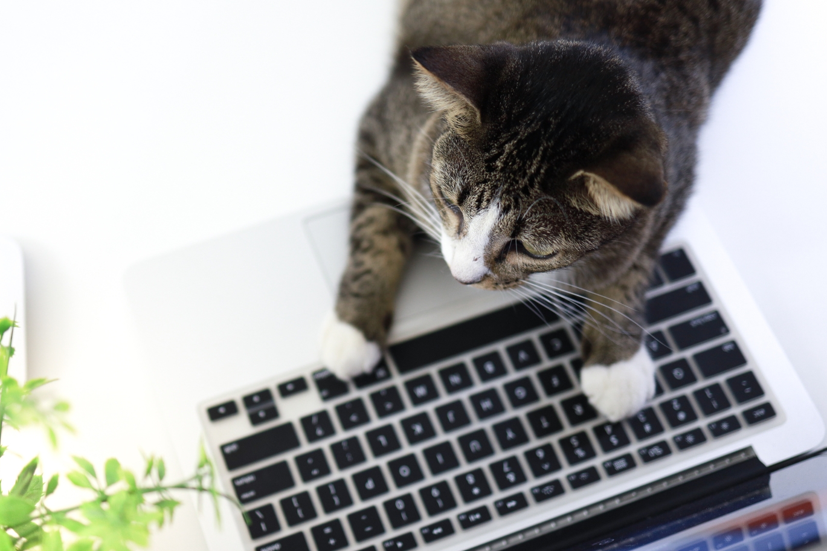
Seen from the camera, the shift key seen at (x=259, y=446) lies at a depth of 46.0 centimetres.
